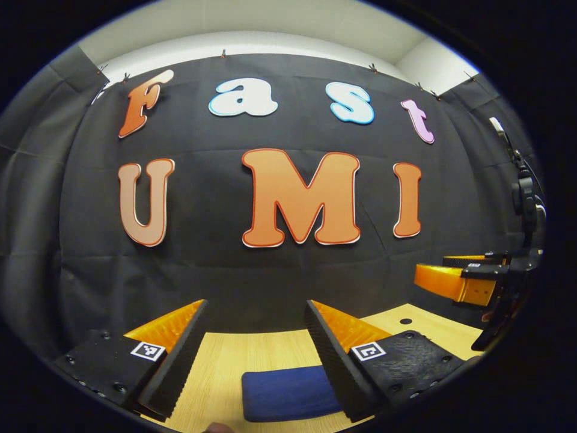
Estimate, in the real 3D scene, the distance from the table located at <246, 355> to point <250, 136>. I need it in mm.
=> 822 mm
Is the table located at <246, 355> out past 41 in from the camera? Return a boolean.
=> false
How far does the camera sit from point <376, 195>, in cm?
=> 61.4 cm
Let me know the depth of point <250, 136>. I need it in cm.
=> 56.4 cm
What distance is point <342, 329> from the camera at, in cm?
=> 9.3 cm
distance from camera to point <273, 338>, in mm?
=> 610 mm
